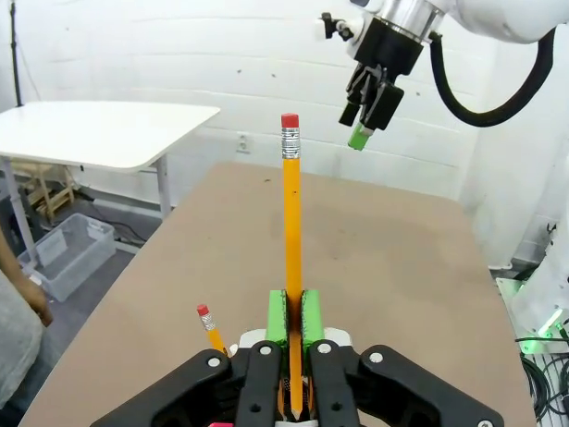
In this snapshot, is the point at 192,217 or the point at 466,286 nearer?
the point at 466,286

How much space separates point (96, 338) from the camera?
0.343 meters

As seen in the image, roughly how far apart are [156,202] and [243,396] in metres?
2.143

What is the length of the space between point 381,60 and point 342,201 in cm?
33.7

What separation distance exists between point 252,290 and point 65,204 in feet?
7.136

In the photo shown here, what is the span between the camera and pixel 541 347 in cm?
51.7

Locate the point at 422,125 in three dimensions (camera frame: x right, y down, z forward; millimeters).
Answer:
(663, -428, 1486)

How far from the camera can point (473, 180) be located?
60.87 inches

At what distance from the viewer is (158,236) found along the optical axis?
0.524 meters

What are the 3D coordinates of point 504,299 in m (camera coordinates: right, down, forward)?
(0.497, 0.192, 0.625)

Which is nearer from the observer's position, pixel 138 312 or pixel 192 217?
pixel 138 312

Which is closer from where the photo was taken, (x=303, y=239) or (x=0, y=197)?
(x=303, y=239)

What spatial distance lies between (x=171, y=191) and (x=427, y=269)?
5.533 feet

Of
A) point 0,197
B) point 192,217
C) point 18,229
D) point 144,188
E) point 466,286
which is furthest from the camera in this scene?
point 144,188

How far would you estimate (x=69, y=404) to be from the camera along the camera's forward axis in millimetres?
263

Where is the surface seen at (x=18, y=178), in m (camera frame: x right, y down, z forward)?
(-1.860, -0.254, 1.806)

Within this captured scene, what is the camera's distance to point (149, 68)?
5.132 feet

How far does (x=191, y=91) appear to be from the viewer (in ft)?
5.258

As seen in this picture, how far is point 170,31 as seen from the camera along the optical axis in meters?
1.445

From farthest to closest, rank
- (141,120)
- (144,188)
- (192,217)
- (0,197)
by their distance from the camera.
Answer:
(144,188) > (0,197) > (141,120) > (192,217)

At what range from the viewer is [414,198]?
2.335ft

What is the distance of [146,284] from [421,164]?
4.862ft

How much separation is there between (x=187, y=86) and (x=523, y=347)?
1.725 metres
